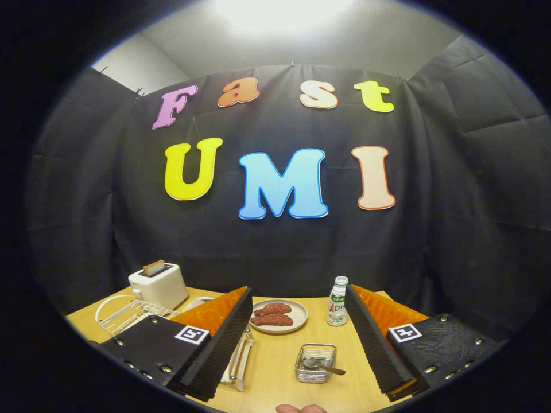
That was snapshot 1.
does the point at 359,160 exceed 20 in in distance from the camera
Yep.
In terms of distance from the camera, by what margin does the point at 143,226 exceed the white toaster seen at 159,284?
~12.0 in.
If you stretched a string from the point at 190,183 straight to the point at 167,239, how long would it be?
~12.4 in.
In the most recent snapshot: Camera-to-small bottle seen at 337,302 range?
~16.4 in.
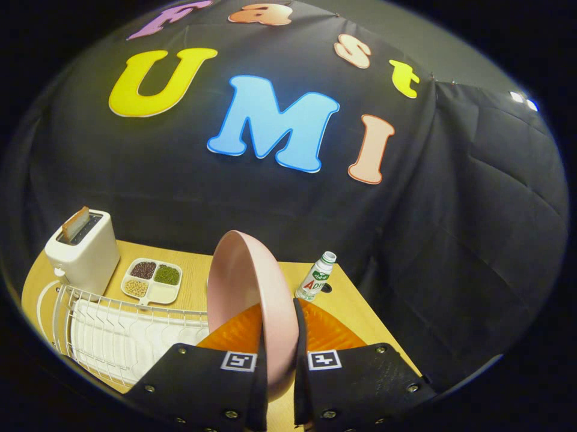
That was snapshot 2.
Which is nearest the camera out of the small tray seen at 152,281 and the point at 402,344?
The small tray seen at 152,281.
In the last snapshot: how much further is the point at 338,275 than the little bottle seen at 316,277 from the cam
~10.2 in.
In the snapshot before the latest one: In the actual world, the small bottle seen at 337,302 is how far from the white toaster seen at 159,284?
~21.9 in.
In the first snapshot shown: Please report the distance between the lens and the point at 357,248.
~25.9 in.
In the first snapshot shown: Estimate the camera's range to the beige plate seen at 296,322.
~18.5 in.
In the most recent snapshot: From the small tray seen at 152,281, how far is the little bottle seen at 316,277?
~17.0 in.
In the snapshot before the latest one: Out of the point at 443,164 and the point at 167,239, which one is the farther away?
The point at 167,239.
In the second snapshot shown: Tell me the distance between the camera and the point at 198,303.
~16.0 in.
